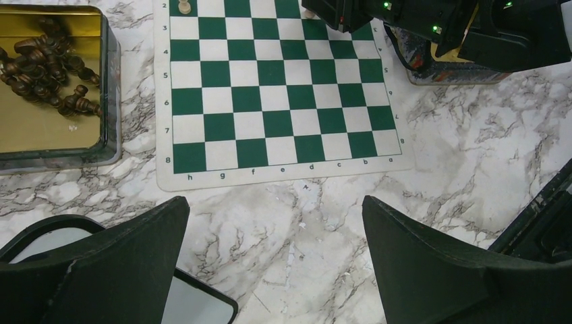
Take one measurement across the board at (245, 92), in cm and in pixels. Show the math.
True size ≈ 33.3 cm
Edges: (155, 95), (397, 89)
Size in the image = √((397 - 155)² + (95 - 89)²) = 242 px
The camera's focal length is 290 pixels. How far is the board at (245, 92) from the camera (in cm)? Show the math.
Depth = focal length · true size / size in the image = 290 · 33.3 / 242 = 39.9 cm
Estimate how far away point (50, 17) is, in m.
0.324
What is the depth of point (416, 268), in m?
0.087
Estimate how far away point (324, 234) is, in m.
0.354
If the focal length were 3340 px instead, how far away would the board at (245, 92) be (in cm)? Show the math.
Depth = focal length · true size / size in the image = 3340 · 33.3 / 242 = 459.6 cm
